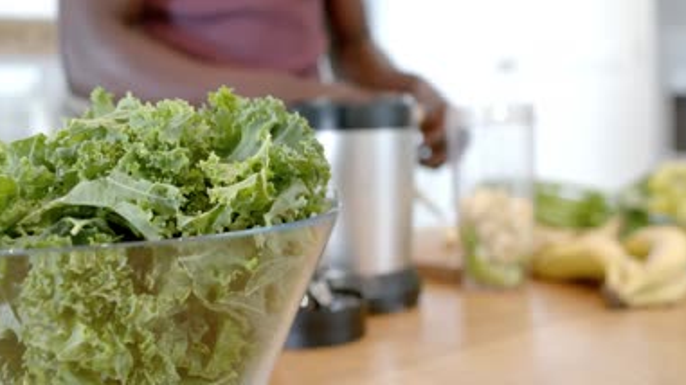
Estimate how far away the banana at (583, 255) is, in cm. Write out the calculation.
Opposite edges: (532, 254), (625, 256)
Physical size ~ 10.7 cm
Size in pixels = sqrt((625 - 532)**2 + (256 - 254)**2) = 93 px
Focal length ~ 840 px
Depth = focal length * physical size / size in pixels = 840 * 10.7 / 93 = 96.6 cm
